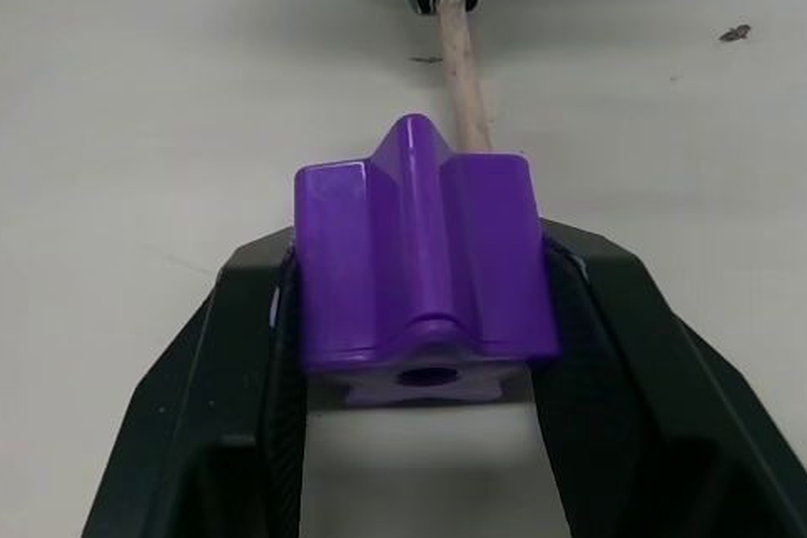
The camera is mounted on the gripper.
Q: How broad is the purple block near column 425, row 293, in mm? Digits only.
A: 29
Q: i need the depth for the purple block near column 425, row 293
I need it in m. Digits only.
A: 0.07
